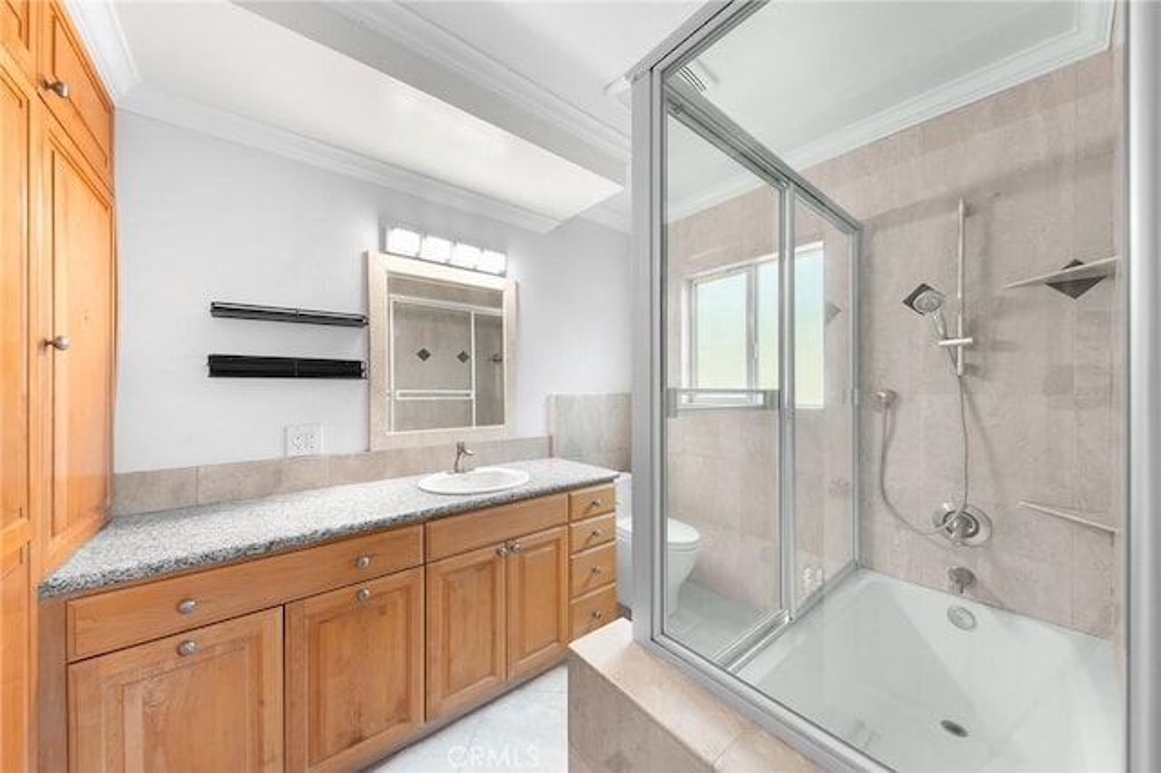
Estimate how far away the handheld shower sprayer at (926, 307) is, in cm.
159.2
